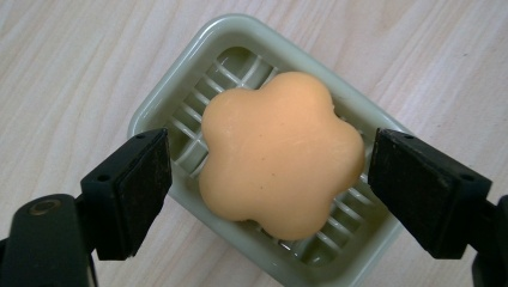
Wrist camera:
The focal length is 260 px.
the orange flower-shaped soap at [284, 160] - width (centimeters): 5.7
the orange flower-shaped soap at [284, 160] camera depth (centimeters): 8.5
